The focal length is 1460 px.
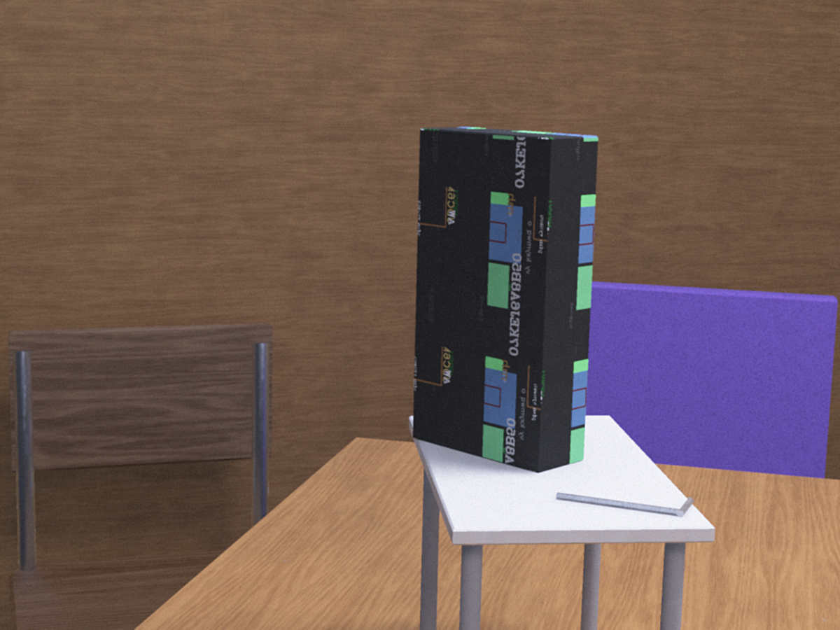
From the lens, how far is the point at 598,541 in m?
0.665

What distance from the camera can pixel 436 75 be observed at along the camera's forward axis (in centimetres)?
267.5

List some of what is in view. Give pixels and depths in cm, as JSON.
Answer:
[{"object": "box", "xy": [504, 293], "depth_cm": 75.1}]

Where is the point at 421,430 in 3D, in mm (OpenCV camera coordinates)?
(1, 64, 805)

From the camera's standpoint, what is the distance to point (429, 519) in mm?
848

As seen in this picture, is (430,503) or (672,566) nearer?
(672,566)

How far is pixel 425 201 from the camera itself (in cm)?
78.4

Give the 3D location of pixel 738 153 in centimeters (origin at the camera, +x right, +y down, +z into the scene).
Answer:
(63.1, -31.9, 288.4)

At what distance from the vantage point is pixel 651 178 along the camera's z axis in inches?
111.73

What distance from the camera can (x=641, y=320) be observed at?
81.37 inches

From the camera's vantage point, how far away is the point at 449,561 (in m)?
1.043

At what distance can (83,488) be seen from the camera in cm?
261.7

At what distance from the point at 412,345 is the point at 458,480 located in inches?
79.57

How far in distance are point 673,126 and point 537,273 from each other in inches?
85.45

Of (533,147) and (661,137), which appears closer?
(533,147)

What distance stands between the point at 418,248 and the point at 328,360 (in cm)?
193.0

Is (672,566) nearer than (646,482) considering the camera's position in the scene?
Yes

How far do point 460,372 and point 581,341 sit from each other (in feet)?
0.223
